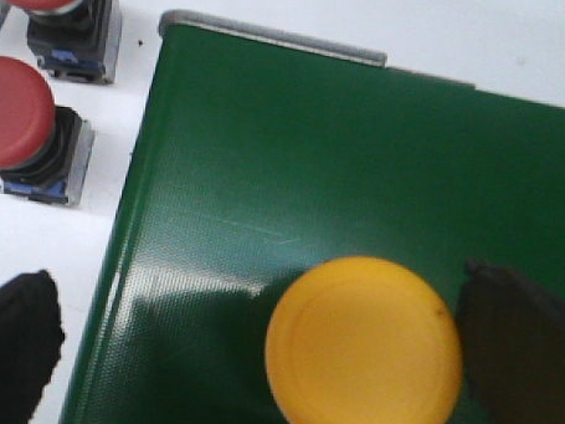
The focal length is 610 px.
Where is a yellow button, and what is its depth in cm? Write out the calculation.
Position in the image: (363, 357)
Opposite edges: (266, 374), (459, 344)
Span in the image = √((459 - 266)² + (374 - 344)²) = 195 px
True span ≈ 3.8 cm
Distance from the camera = focal length × true span / span in the image = 610 × 3.8 / 195 = 11.9 cm
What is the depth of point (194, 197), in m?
0.204
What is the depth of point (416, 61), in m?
0.294
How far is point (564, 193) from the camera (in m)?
0.210
